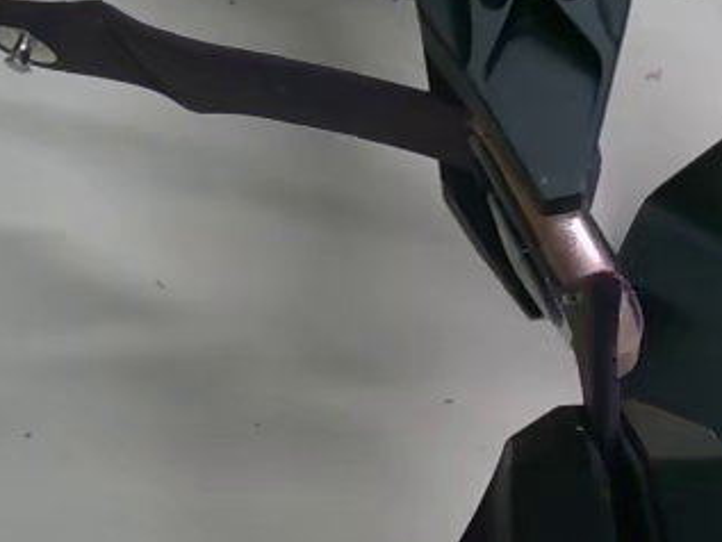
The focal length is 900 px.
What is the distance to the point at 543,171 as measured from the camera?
0.105 meters

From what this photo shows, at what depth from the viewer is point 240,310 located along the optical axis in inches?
7.98

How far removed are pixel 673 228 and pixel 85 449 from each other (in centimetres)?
17.9

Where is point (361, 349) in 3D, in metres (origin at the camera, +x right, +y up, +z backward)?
(0.001, -0.018, -0.211)

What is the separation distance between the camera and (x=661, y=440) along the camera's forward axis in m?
0.076

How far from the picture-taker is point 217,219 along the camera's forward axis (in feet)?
0.695

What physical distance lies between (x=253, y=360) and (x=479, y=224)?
0.072 meters

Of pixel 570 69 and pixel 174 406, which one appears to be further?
pixel 174 406

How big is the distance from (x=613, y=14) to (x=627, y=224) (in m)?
0.180

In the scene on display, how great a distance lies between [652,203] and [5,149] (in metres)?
0.172

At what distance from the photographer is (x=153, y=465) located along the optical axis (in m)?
0.178

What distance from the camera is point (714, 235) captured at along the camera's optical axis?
0.873 feet

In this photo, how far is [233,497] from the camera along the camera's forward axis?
181 millimetres

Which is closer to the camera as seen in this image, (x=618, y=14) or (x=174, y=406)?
(x=618, y=14)

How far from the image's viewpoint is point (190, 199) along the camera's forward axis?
211 millimetres

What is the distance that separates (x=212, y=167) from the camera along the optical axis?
0.218m

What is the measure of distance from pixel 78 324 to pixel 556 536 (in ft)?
0.452

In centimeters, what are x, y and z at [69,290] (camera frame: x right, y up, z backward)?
(-5.6, -0.4, -18.9)

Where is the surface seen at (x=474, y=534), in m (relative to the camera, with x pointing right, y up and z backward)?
(0.010, -0.022, -0.074)

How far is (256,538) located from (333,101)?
3.76 inches
